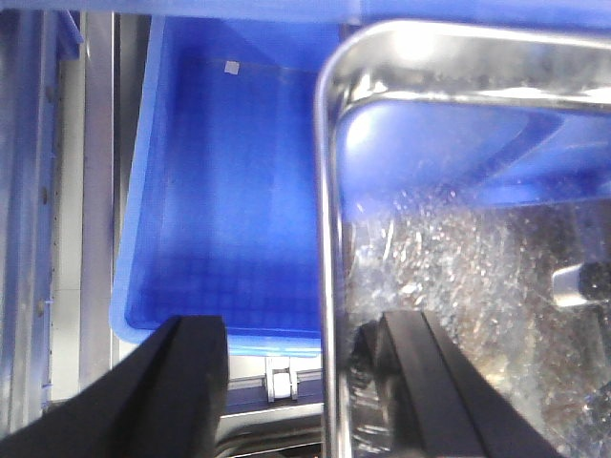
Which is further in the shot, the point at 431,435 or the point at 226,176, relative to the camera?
the point at 226,176

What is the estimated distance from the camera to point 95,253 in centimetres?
58.1

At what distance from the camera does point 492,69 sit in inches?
6.15

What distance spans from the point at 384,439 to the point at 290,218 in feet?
1.612

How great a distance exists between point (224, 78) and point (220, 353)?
2.084 ft

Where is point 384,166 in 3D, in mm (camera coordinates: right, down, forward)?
(30, -14, 159)

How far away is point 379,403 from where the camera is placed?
0.367ft

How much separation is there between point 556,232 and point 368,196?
0.073m

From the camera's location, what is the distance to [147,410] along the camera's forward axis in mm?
83

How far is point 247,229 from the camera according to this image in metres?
0.643

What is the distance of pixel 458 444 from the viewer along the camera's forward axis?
7.3cm

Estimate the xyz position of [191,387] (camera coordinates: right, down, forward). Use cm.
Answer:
(-1.9, 3.4, 8.9)

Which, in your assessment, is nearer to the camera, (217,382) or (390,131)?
(217,382)

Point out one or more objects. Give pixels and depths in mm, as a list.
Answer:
- tray [458,248]: 159 mm

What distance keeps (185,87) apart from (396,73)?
0.581m

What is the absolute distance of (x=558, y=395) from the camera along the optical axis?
0.159m

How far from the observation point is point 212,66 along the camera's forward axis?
27.47 inches
